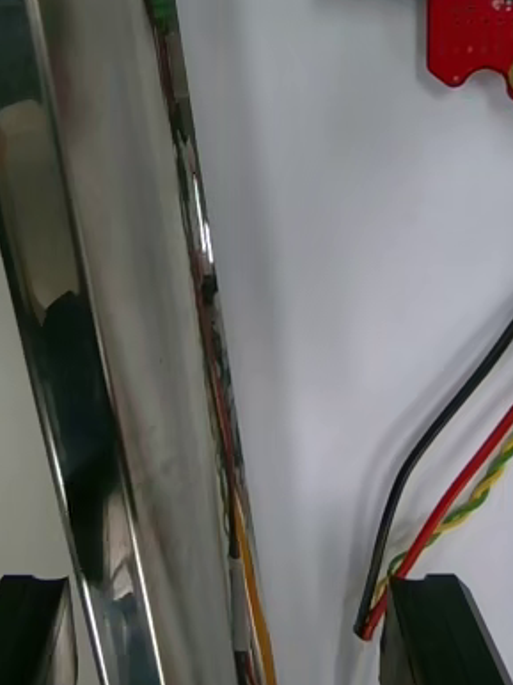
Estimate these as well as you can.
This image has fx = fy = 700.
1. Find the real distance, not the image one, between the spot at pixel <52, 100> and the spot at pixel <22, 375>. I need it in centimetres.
6.6 centimetres
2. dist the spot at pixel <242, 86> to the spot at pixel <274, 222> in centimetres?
2.3 centimetres
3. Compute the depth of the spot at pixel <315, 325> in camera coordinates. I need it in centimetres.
12.6 centimetres
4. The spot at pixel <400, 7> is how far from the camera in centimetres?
10.3 centimetres
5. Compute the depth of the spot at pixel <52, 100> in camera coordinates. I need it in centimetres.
8.5 centimetres
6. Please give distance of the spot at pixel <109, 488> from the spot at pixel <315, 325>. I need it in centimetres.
4.5 centimetres
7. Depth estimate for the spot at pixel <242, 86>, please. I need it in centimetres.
11.0 centimetres
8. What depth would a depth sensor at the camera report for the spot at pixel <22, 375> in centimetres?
13.6 centimetres
